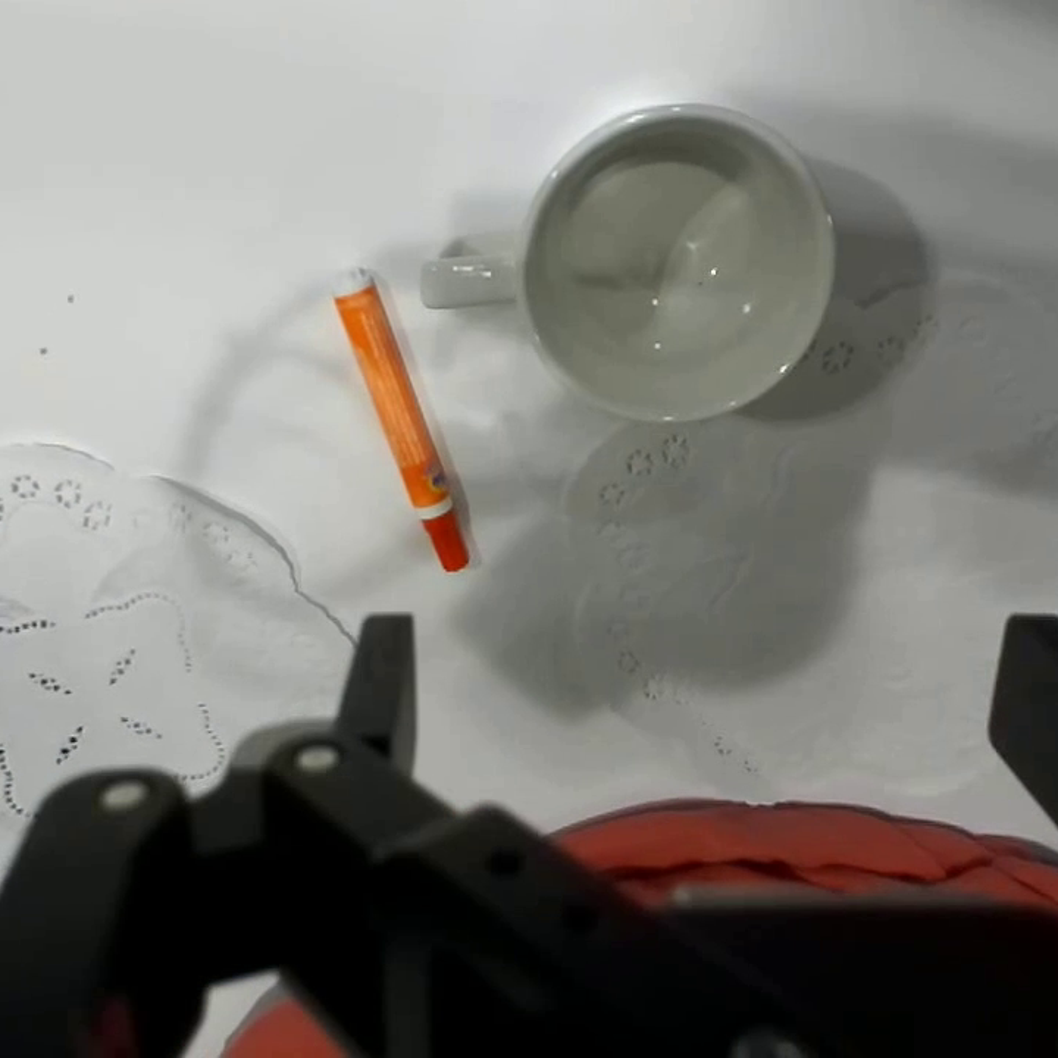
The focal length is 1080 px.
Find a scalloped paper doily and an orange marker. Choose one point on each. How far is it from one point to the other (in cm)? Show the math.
Scalloped paper doily: pixel (63, 663), depth ≈ 48.2 cm
Orange marker: pixel (404, 420), depth ≈ 43.2 cm
Gap across the image ≈ 18.8 cm
Depth gap = 48.2 − 43.2 = 5.0 cm
Straight-line distance = √(gap across the image² + depth gap²) = √(18.8² + 5.0²) = 19.5 cm
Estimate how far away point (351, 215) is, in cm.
40.5
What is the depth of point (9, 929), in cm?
8.9
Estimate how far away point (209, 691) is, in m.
0.50
